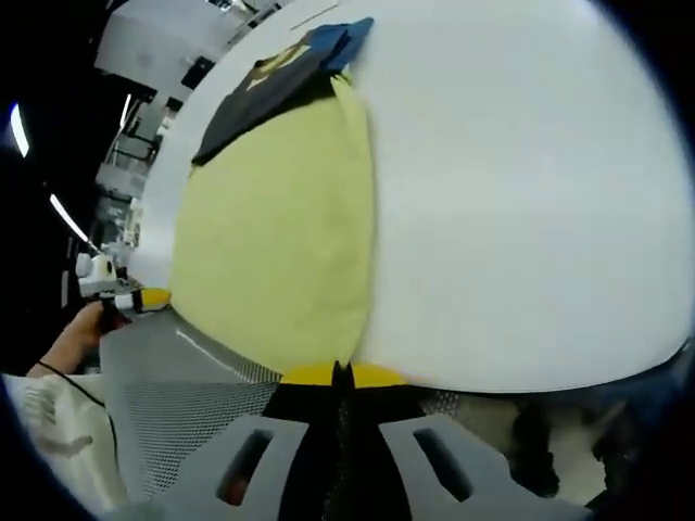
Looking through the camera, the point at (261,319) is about 16.8 centimeters away.
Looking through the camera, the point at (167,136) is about 96.0 centimeters away.
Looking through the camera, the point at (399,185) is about 12.4 centimeters away.
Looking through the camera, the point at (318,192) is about 15.3 centimeters away.
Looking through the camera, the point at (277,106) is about 20.1 centimeters away.
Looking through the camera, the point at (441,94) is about 11.5 centimeters away.
